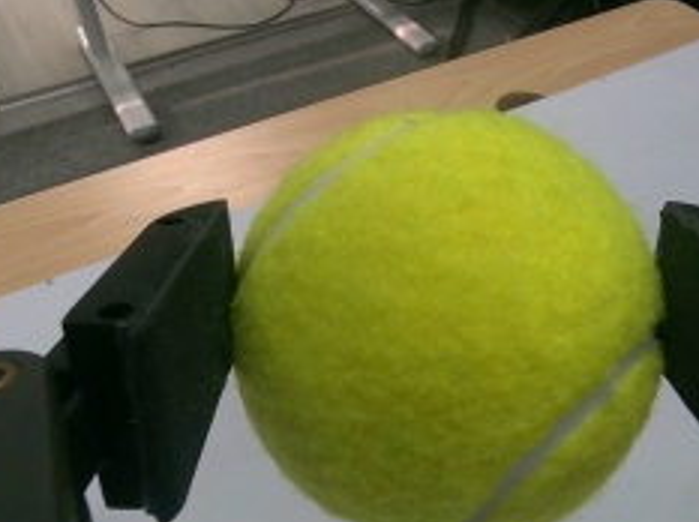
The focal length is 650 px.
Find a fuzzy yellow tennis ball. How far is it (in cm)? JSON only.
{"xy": [448, 304], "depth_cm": 8.6}
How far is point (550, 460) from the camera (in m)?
0.09
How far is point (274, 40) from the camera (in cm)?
175.1
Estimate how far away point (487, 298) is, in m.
0.09
